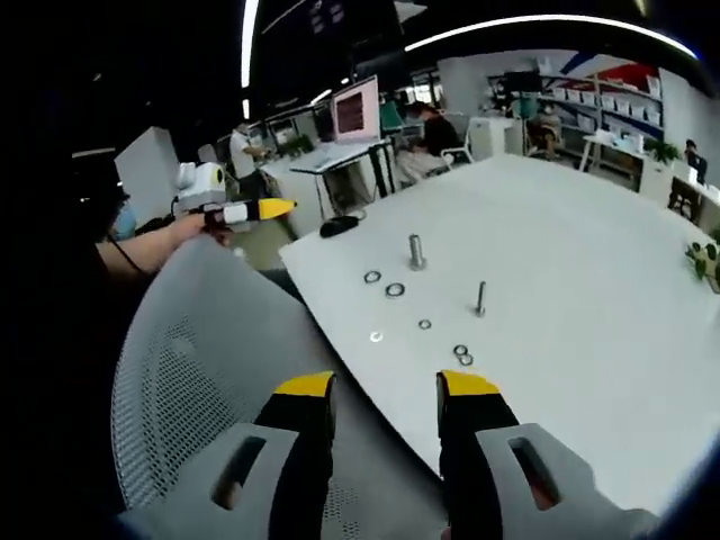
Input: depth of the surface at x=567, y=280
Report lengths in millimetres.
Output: 318 mm
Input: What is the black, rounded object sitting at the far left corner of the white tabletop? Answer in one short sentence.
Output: It looks like a black computer mouse.
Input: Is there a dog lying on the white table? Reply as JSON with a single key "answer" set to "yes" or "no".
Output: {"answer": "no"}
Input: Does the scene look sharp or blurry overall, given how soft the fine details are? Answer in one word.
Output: Blurry
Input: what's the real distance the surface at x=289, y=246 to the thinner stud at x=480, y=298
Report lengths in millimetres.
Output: 535 mm
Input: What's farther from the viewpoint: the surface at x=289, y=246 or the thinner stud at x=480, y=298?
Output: The surface at x=289, y=246
